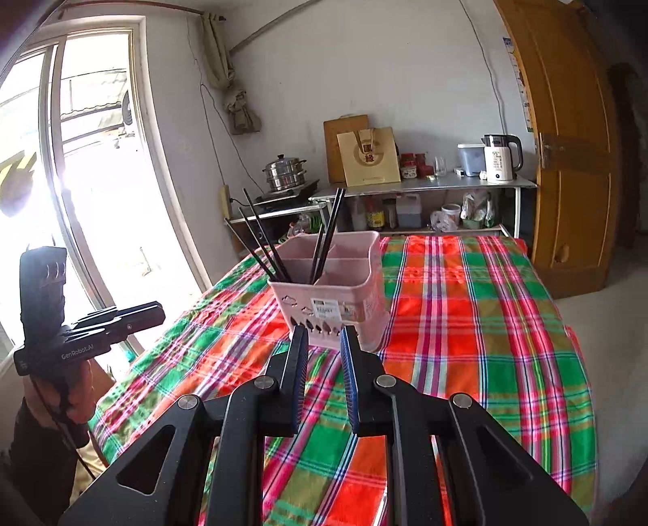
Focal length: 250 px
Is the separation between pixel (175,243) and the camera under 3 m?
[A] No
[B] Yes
B
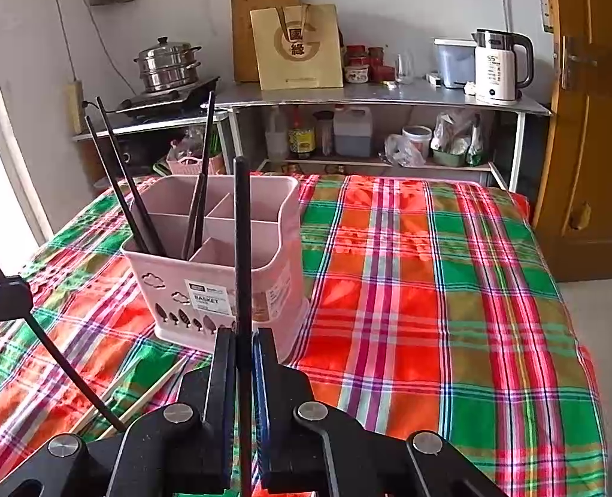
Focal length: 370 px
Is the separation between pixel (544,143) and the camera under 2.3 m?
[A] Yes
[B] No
A
